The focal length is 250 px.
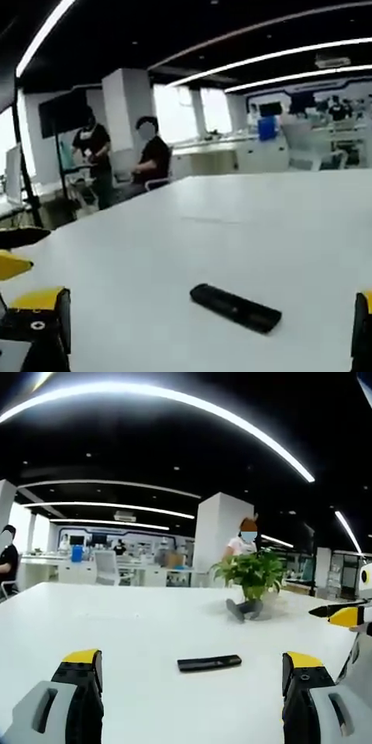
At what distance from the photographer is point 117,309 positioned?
366 mm

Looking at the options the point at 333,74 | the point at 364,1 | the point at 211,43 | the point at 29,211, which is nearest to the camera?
the point at 29,211

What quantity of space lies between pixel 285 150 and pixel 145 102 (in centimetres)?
273.5

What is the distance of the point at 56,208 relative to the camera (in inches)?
88.77

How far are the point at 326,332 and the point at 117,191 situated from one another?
2.750 m

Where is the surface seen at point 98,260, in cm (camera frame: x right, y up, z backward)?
(-21.3, -18.0, -55.9)

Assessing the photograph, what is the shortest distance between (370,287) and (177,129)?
534.0cm

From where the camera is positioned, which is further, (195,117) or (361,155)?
(195,117)

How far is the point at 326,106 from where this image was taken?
179.03 inches

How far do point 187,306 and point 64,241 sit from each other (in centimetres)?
53.1

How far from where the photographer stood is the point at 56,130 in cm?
181.1

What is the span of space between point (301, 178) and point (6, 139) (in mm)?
4264

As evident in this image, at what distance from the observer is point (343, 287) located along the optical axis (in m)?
0.293

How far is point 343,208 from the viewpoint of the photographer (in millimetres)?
565

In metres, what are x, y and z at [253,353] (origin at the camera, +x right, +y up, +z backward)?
(0.072, -0.196, -0.234)

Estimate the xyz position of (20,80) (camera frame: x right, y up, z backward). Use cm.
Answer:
(-278.5, 166.3, -318.3)

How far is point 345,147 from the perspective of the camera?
8.617ft

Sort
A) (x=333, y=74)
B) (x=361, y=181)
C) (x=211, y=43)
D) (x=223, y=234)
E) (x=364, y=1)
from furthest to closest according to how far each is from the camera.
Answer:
(x=333, y=74)
(x=211, y=43)
(x=364, y=1)
(x=361, y=181)
(x=223, y=234)

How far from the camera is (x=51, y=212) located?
2.272 metres

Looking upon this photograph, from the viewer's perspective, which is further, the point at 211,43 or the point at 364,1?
the point at 211,43

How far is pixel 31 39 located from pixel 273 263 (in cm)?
314.5

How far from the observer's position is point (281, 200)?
0.749 metres

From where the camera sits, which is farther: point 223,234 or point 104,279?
point 223,234
